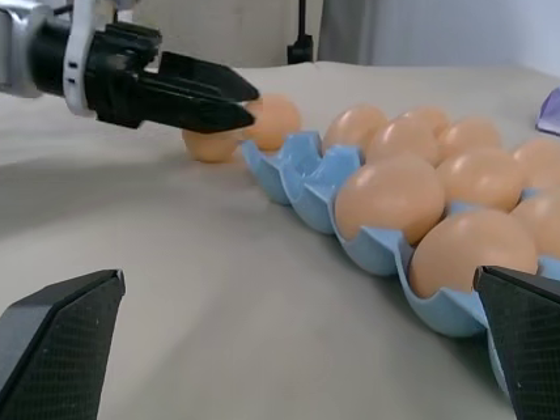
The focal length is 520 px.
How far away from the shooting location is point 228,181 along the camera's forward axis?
0.350 m

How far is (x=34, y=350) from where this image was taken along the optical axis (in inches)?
2.58

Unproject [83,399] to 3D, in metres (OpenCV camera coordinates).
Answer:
(-0.031, 0.030, 0.079)

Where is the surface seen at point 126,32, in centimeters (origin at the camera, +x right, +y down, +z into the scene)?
(-9.7, -11.2, 33.0)

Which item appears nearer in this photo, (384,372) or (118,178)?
(384,372)

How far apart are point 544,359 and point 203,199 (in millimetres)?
260

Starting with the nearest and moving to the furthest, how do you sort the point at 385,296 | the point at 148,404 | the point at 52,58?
the point at 148,404 → the point at 385,296 → the point at 52,58

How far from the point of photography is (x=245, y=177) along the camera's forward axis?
1.178 ft

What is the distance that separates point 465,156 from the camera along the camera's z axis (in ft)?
0.861

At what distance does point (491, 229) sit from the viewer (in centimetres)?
19.6

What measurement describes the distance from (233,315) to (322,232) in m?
0.087

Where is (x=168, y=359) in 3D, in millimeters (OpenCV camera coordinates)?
(-42, 56, 188)

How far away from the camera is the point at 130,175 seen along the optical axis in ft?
1.142

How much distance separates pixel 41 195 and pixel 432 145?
9.18 inches

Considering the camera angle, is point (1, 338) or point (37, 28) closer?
point (1, 338)

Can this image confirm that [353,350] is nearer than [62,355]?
No

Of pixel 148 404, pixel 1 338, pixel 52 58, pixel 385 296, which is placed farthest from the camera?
pixel 52 58

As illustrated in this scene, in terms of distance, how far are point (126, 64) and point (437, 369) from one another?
24.5 centimetres

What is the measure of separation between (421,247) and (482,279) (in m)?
0.101

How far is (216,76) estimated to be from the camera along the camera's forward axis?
357 millimetres

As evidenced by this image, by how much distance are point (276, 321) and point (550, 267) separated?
0.363ft

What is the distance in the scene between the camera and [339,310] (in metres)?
0.226

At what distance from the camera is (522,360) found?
0.282 ft
